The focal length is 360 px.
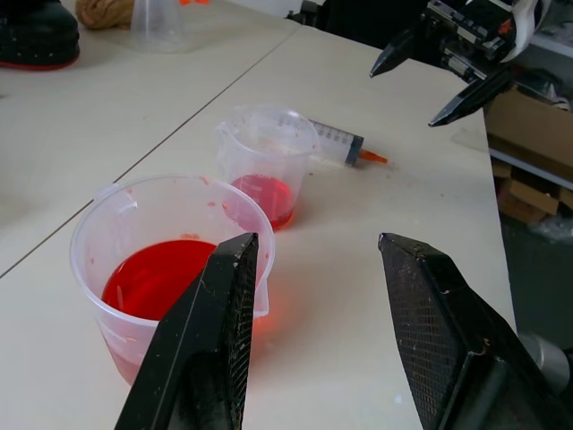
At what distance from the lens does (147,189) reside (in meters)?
0.20

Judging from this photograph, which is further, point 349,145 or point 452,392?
point 349,145

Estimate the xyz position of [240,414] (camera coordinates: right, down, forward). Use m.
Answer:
(-0.009, 0.040, 0.072)

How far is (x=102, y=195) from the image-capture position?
181mm

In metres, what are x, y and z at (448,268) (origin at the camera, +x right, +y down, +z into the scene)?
(0.035, 0.011, 0.074)

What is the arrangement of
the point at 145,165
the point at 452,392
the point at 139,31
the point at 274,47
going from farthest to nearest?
the point at 274,47 > the point at 139,31 > the point at 145,165 > the point at 452,392

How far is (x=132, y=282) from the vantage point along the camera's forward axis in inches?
8.38

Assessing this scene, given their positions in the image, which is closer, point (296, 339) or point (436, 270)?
point (436, 270)

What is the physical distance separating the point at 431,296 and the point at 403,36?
0.31 metres

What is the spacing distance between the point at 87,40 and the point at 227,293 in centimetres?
59.0

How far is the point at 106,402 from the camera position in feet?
0.67

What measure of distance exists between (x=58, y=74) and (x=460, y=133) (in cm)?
56.2

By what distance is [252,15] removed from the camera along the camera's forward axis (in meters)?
0.75

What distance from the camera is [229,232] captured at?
0.724 ft

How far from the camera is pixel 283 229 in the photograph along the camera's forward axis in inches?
12.90

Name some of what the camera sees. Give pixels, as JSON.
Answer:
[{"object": "larger cup", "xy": [170, 269]}]

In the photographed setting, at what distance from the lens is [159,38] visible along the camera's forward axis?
1.725 ft

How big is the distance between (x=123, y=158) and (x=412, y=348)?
0.34 metres
